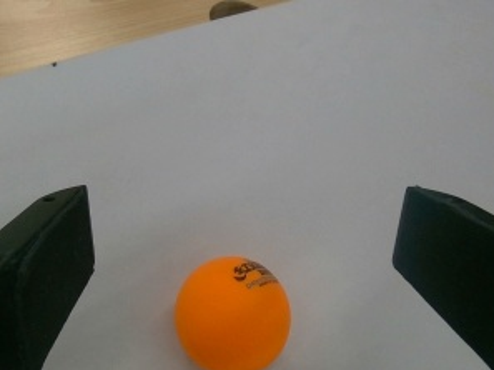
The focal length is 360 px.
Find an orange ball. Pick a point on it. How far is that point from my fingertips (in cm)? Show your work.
Where the fingertips would meet: at (238, 206), depth: about 11.2 cm
Orange ball: at (233, 315), depth: about 11.2 cm
Forward = object depth - fingertip depth = 11.2 - 11.2 = 0.0 cm
Right of the fingertips: about -0.1 cm
Down from the fingertips: about 3.4 cm
Distance = sqrt(forward^2 + right^2 + down^2) = sqrt(0.0^2 + (-0.1)^2 + 3.4^2) = 3.4 cm
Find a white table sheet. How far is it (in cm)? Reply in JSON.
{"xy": [286, 117], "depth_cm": 20.8}
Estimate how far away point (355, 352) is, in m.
0.149
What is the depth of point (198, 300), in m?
0.116
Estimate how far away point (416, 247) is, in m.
0.089
